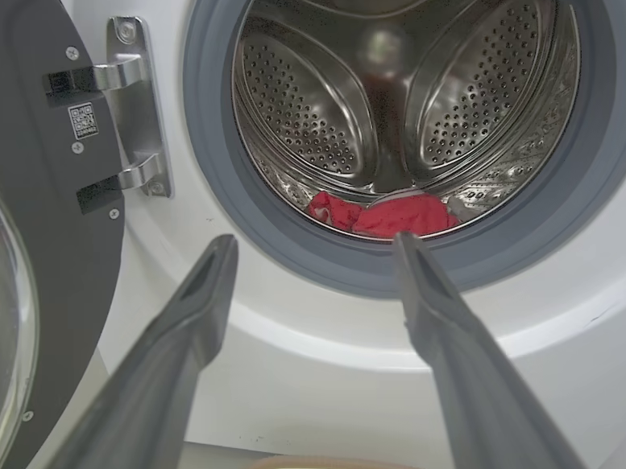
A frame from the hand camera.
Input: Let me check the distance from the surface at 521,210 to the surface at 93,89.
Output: 36.6 cm.
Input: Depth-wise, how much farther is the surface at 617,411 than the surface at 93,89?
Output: 15.4 cm.
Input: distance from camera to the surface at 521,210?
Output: 36.8 cm.
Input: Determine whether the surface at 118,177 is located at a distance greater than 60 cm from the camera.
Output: No.
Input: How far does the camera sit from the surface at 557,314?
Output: 37.3 cm.
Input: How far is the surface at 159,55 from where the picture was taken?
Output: 29.2 cm.
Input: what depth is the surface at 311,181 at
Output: 74.0 cm.
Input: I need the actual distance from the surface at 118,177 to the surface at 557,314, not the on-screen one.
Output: 40.3 cm.
